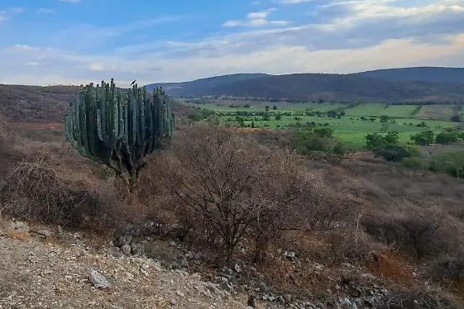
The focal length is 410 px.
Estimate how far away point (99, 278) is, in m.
5.38
